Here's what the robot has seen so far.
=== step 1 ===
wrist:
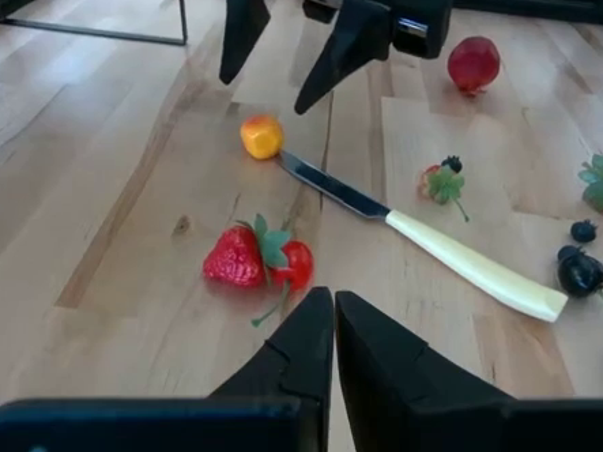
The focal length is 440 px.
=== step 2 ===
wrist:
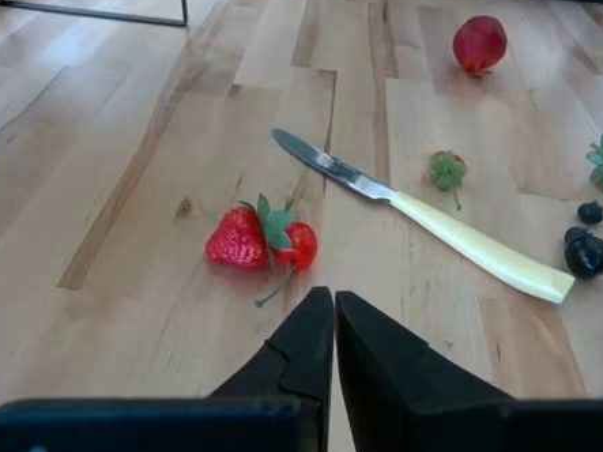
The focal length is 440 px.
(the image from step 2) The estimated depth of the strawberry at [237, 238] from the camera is 225 mm.
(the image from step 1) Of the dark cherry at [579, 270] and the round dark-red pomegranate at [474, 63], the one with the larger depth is the round dark-red pomegranate.
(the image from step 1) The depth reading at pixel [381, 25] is 275 mm.
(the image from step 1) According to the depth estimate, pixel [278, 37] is 485 mm from the camera.
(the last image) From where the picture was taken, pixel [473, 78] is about 414 mm away.
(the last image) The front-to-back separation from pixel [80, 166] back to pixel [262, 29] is 168 mm.
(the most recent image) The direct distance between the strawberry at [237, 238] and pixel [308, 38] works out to 298 mm.
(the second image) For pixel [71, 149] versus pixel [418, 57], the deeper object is pixel [418, 57].
